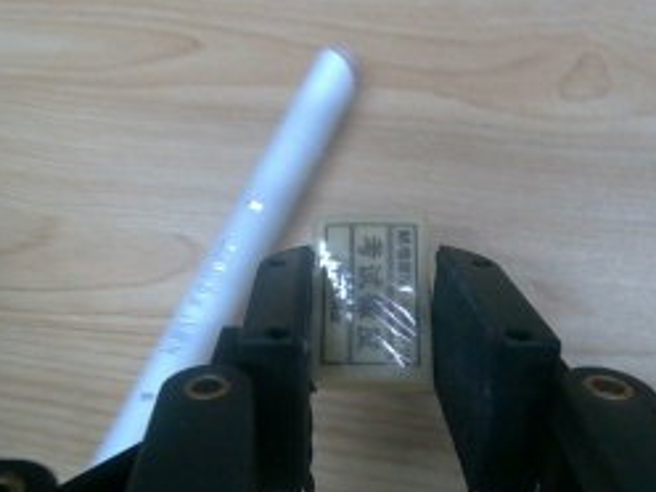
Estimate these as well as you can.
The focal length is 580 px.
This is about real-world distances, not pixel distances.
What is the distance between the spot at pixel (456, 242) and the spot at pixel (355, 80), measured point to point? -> approx 5.3 centimeters
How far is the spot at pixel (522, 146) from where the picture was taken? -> Maybe 14.0 centimeters.
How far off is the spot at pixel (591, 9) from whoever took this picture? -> Roughly 15.3 centimeters from the viewpoint.
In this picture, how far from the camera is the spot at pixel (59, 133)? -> The camera is 16.3 centimeters from the spot at pixel (59, 133).
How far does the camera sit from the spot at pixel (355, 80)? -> The depth is 15.5 centimeters.
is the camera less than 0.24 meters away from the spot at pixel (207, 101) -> yes
